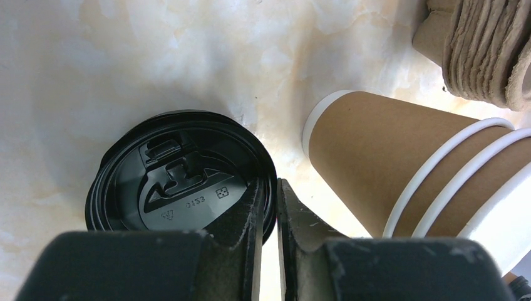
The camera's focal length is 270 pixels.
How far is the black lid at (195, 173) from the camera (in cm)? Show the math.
Physical span ≈ 8.3 cm
Opposite edges: (100, 166), (275, 179)
Span in pixels = sqrt((275 - 100)^2 + (179 - 166)^2) = 175 px
Distance from the camera = focal length * physical span / span in pixels = 270 * 8.3 / 175 = 12.8 cm
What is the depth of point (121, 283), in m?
0.031
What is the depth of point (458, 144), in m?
0.108
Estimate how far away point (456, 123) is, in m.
0.117
